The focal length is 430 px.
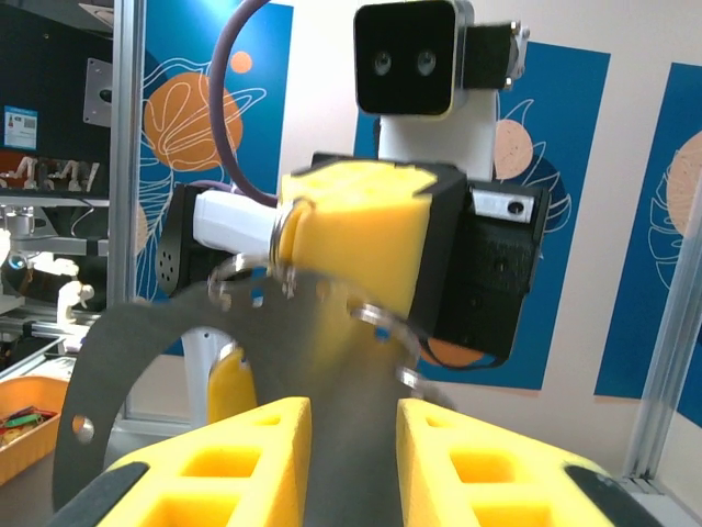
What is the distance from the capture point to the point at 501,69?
0.157 metres

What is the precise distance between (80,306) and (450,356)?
124.2 centimetres

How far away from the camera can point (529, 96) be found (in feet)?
2.383

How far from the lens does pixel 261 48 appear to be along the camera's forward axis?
0.695m

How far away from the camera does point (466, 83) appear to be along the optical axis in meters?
0.163

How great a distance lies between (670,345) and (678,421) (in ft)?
0.470

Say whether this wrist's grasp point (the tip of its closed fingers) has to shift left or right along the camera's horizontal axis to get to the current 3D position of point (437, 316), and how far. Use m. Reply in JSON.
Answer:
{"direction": "right", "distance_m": 0.030}

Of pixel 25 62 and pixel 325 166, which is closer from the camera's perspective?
pixel 325 166

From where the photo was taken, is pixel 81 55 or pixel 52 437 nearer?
pixel 52 437

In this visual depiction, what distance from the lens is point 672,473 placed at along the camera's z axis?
31.76 inches

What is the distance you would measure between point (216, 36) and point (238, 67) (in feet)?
0.188

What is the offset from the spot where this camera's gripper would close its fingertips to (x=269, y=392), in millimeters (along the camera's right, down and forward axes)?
(-22, -1, 17)

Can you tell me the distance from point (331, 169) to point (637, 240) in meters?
0.825

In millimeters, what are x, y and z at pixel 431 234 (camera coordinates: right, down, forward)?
(24, -8, 124)

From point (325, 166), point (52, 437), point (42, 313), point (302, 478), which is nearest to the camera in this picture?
point (302, 478)

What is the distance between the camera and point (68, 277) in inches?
45.03

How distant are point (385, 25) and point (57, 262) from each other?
4.011ft

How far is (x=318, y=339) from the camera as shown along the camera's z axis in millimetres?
107

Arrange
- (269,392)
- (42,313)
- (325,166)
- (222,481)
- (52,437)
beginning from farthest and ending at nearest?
1. (42,313)
2. (52,437)
3. (325,166)
4. (269,392)
5. (222,481)

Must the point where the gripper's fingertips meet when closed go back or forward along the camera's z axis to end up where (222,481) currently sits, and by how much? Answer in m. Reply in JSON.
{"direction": "back", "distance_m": 0.034}

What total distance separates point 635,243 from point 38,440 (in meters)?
1.036

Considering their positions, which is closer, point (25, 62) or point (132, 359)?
point (132, 359)

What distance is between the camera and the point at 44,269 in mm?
1109

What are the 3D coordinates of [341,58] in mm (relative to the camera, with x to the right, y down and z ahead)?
(-12, -335, 702)

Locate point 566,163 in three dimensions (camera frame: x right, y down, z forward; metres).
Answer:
(0.381, -0.176, 0.749)

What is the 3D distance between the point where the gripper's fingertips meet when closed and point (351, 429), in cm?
1.7

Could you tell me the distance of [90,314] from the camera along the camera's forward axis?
1.144m
